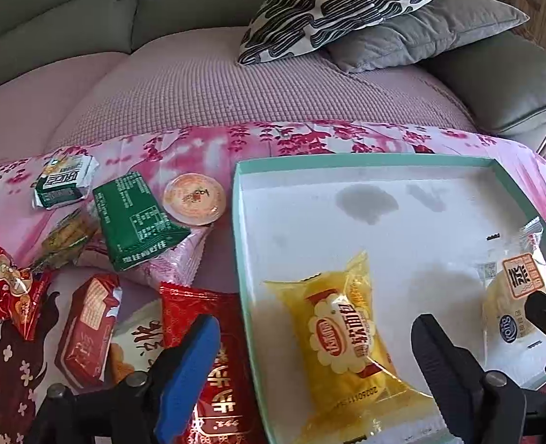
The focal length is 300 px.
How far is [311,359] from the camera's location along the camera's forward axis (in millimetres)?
131

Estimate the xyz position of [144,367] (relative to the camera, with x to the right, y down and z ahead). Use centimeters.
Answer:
(-7.7, 8.2, 14.9)

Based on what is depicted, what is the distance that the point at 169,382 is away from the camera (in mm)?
74

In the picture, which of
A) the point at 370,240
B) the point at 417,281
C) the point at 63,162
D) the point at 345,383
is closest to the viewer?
the point at 345,383

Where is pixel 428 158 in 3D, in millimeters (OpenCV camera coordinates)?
(155, -67, 272)

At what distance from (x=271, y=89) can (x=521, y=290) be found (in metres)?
0.38

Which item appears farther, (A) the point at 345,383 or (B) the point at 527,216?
(B) the point at 527,216

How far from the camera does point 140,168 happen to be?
11.38 inches

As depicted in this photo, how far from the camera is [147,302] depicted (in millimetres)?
194

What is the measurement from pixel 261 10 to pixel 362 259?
0.50 m

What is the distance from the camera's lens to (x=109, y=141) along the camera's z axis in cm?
33.0

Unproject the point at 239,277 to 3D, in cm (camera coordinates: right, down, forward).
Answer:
(-2.0, 3.2, 17.6)

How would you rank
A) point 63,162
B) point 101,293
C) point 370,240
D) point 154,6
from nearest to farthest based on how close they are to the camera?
point 101,293
point 370,240
point 63,162
point 154,6

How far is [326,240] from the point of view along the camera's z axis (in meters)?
0.23

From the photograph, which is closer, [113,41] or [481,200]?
[481,200]

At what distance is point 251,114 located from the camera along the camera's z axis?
0.37 m

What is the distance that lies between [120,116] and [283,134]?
0.815 ft

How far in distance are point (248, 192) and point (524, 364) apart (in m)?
0.27

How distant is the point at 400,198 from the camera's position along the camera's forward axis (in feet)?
0.86

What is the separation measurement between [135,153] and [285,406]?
288 mm

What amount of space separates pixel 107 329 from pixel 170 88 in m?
0.37

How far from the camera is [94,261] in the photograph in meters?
0.20

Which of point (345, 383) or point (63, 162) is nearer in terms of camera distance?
point (345, 383)
